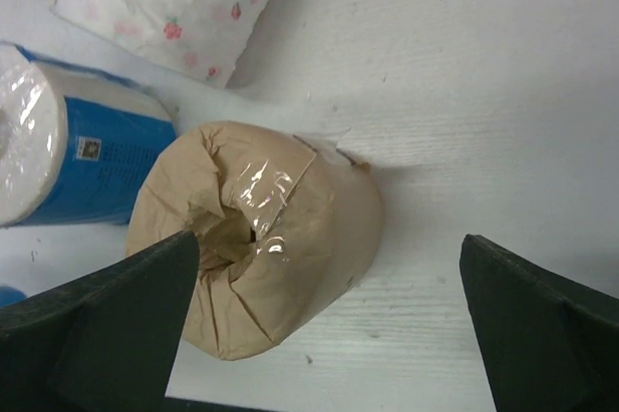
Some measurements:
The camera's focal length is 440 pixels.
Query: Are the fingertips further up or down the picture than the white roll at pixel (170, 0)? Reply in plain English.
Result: In the picture, the fingertips appear further down.
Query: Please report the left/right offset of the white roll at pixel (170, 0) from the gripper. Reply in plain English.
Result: The horizontal offset in the image from the tool tip to the white roll at pixel (170, 0) is 3.4 in to the left.
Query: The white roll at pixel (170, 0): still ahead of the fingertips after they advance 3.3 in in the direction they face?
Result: Yep.
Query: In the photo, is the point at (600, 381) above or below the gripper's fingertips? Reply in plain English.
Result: In the photo, the point at (600, 381) is below the gripper's fingertips.
